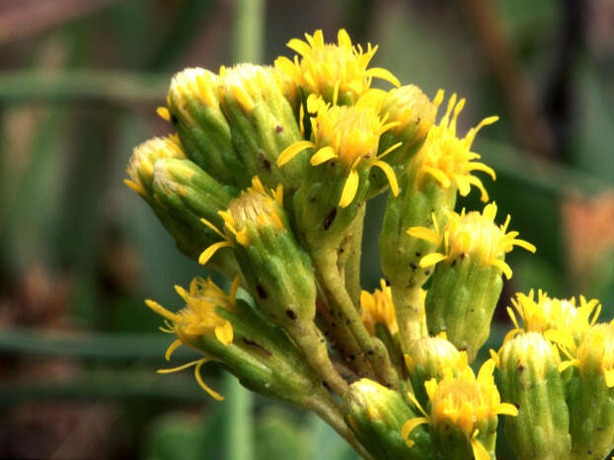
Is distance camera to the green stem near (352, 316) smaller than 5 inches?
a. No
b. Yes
b.
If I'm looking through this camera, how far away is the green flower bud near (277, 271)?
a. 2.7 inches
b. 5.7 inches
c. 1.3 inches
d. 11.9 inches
a.
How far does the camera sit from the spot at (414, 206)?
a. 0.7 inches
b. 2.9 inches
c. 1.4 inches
b.
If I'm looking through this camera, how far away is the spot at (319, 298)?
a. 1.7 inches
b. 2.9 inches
b.
